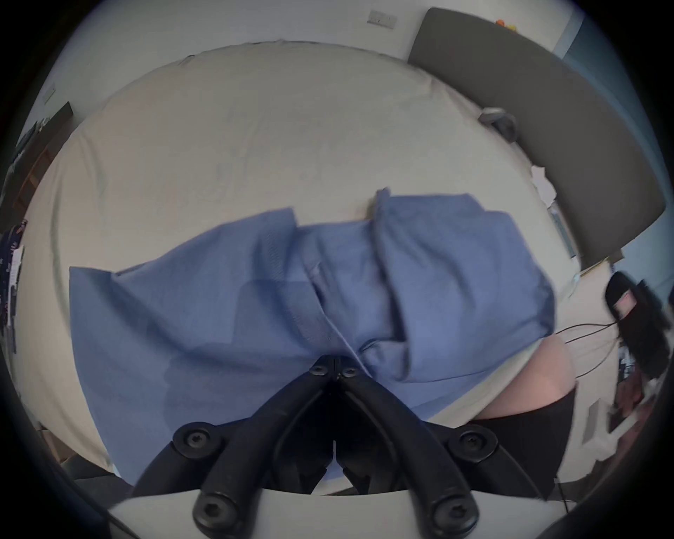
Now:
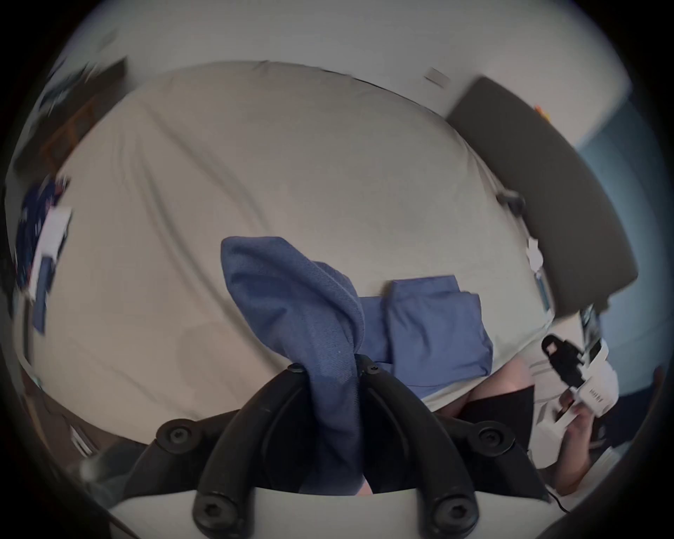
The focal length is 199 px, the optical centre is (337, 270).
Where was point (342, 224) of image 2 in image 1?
[183, 157]
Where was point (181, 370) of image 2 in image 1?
out of view
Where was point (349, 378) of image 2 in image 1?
moved
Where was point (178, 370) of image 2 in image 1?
out of view
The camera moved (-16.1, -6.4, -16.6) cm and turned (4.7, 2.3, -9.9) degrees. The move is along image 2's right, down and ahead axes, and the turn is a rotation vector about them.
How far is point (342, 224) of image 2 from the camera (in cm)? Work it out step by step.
Same point in image 1: (183, 157)
Lens distortion: too large to triangulate
Depth by eye ~ 32.3 cm
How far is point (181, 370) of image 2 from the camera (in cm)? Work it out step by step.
Same point in image 1: out of view, so can't triangulate
Depth by eye ~ 17.4 cm
